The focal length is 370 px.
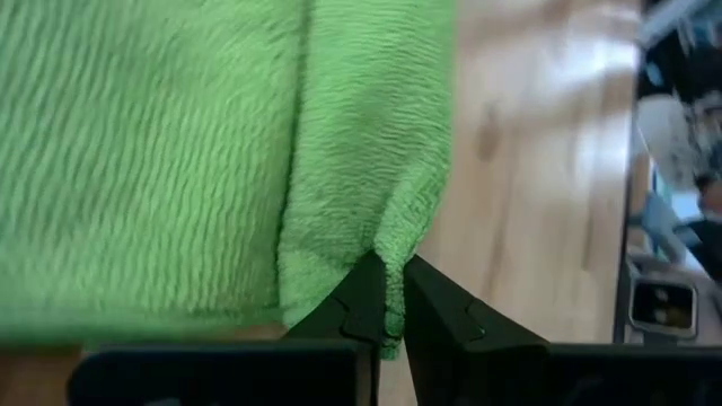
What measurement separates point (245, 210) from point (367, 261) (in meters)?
0.04

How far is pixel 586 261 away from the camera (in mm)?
286

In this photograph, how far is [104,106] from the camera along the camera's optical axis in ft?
0.27

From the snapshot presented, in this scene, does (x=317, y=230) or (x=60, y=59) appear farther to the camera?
(x=317, y=230)

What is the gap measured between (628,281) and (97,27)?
415 mm

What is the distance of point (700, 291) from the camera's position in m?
0.31

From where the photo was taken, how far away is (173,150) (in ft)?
0.29

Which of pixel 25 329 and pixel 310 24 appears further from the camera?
pixel 310 24

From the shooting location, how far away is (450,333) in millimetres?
62

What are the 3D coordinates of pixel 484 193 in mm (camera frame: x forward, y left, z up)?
(186, -61, 6)

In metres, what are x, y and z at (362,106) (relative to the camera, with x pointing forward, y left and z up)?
(0.108, 0.000, 0.029)

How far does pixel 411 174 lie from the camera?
111mm

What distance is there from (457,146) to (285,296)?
108mm

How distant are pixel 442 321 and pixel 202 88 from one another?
8.0 cm

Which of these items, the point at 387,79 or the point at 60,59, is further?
the point at 387,79

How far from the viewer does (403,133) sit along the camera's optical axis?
0.364 feet

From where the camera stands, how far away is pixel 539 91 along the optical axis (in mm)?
235
